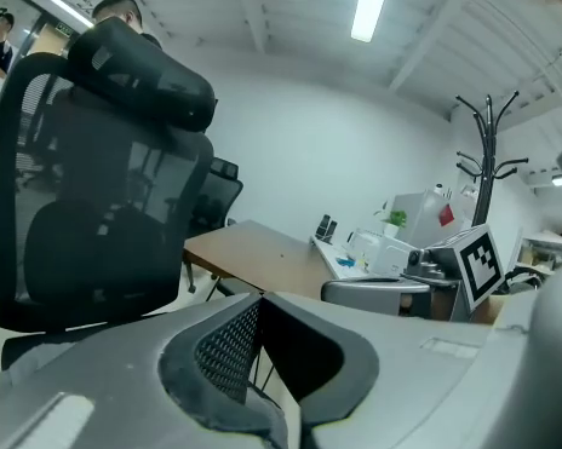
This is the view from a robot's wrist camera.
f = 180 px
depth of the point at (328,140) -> I'd say 179.5 cm.
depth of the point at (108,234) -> I'd say 26.9 cm.
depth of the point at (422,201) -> I'd say 134.3 cm.
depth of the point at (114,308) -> I'd say 31.2 cm.
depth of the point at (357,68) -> I'd say 166.8 cm.
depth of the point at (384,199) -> I'd say 184.0 cm.
